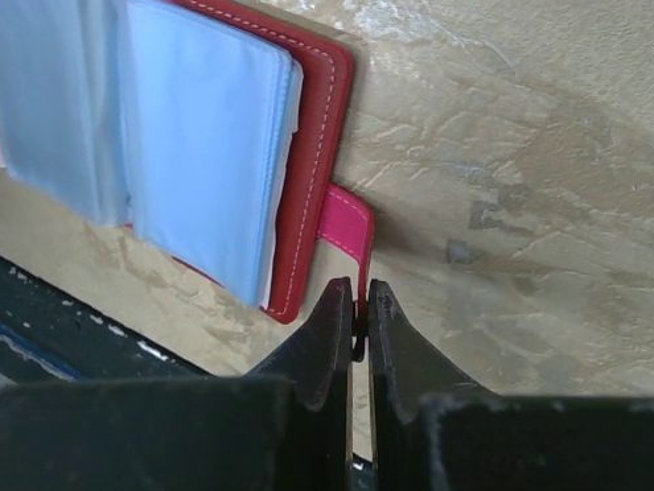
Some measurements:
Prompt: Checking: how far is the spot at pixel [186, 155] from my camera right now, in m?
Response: 0.175 meters.

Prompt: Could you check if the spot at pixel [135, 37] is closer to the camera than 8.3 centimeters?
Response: No.

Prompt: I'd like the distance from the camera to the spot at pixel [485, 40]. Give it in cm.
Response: 12.0 centimeters.

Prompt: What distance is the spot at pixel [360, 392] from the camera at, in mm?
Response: 111 millimeters.

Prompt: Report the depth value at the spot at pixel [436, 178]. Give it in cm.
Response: 14.5 centimeters.

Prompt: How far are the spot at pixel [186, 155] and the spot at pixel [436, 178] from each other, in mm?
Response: 83 millimeters.

